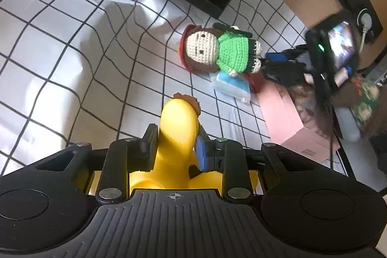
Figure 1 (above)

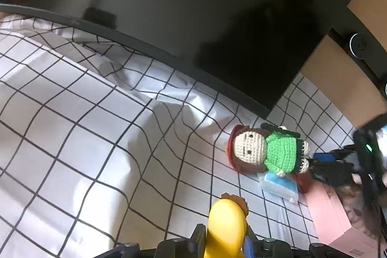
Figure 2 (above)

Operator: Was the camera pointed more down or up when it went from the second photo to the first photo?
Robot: down
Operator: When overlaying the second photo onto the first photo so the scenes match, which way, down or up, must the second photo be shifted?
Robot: up
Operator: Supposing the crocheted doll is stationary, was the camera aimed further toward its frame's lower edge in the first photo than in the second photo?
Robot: yes
